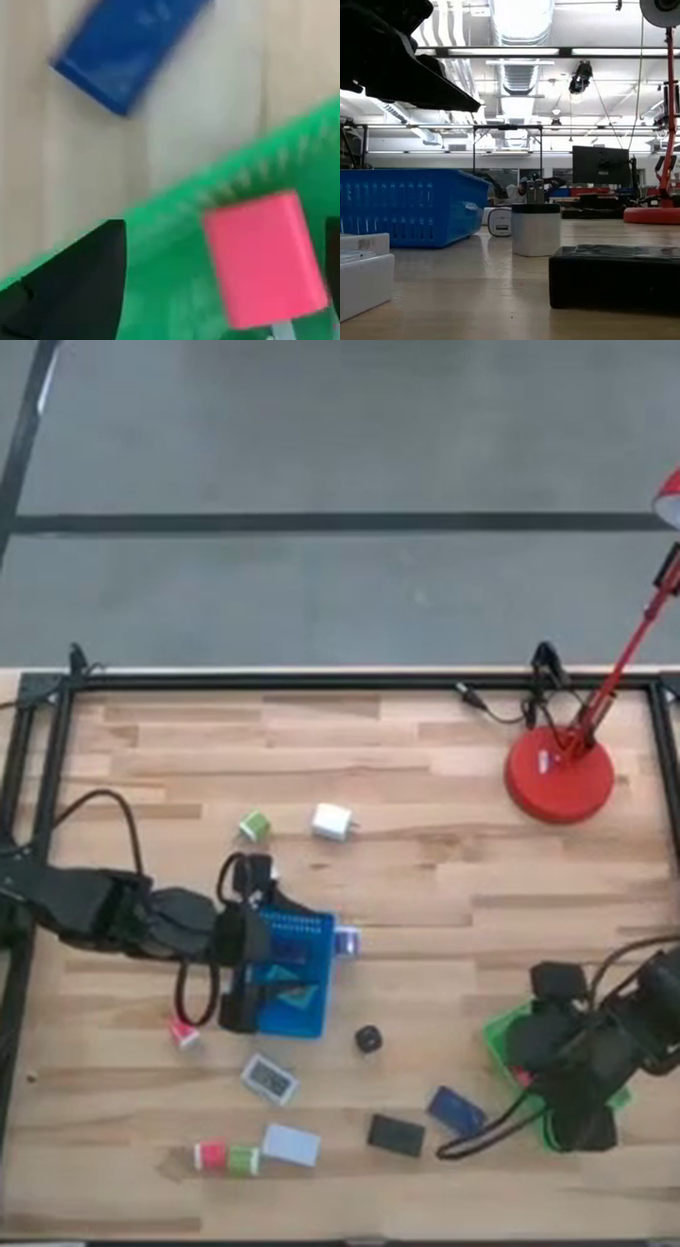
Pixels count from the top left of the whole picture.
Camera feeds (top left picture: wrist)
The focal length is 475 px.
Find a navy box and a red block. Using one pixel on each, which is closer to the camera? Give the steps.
Navy box: pixel (132, 25), depth: about 18.5 cm
Red block: pixel (265, 259), depth: about 15.7 cm
Comparison: 15.7 < 18.5
Closer: red block
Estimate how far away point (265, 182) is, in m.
0.182
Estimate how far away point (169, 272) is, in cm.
19.5
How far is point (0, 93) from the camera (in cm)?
21.2
